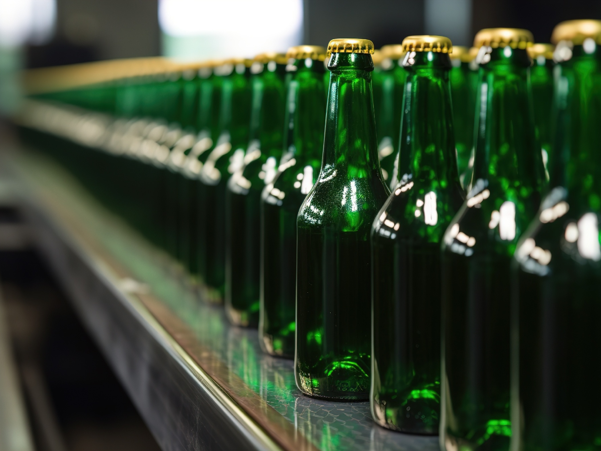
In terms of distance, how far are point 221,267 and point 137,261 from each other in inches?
13.8

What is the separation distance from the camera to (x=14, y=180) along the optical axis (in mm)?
2976

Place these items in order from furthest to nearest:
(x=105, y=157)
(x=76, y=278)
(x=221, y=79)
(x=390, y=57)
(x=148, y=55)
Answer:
(x=148, y=55), (x=105, y=157), (x=76, y=278), (x=221, y=79), (x=390, y=57)

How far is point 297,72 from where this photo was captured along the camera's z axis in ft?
2.65

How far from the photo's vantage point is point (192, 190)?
45.8 inches

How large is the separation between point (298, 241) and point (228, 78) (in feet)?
1.49

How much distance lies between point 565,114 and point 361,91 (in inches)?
9.6

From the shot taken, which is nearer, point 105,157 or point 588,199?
point 588,199

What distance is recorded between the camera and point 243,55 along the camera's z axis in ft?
3.33

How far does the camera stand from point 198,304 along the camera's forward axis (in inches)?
41.8

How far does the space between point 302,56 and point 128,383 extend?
17.6 inches

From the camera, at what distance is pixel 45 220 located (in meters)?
2.00

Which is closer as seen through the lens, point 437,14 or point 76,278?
point 76,278

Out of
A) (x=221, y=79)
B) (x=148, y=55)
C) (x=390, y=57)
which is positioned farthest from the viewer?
(x=148, y=55)

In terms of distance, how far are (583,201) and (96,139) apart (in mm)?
1956

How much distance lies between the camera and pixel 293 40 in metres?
5.05

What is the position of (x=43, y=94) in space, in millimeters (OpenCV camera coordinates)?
(-1382, -704, 4534)

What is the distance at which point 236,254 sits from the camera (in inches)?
36.4

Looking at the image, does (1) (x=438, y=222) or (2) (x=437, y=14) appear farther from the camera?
(2) (x=437, y=14)

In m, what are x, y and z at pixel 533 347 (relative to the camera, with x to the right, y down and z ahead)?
(0.12, 0.07, 0.44)

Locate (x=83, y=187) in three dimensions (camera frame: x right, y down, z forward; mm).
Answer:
(-627, -110, 2436)

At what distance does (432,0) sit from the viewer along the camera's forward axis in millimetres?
4266

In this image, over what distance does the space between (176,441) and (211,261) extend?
0.35m
